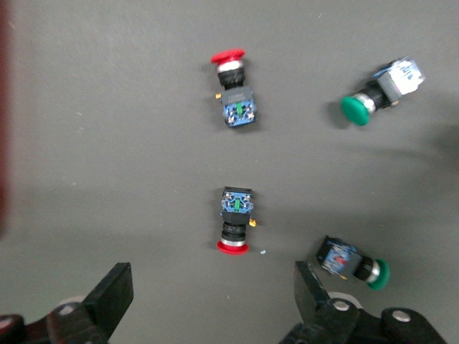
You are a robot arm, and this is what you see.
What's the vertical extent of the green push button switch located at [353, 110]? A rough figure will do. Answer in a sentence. The green push button switch located at [353, 110] stands 3 centimetres high.
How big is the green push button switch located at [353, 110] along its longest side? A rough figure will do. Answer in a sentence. In the real world, the longest dimension of the green push button switch located at [353, 110] is about 4 centimetres.
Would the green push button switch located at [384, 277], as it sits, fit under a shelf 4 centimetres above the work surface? Yes
